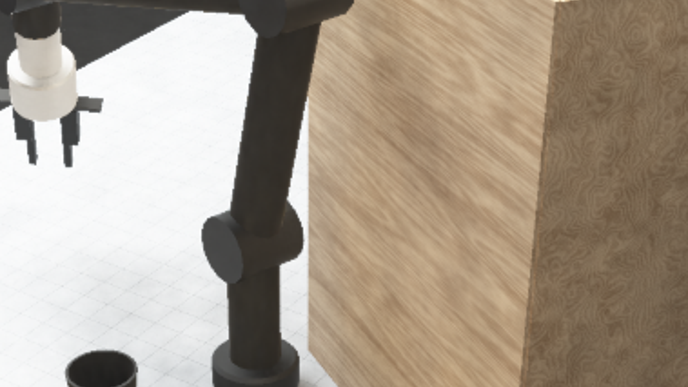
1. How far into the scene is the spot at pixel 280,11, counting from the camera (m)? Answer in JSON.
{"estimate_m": 1.24}
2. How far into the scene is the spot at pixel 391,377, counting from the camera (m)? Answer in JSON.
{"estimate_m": 1.41}
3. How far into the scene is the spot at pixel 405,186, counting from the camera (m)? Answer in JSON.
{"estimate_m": 1.30}
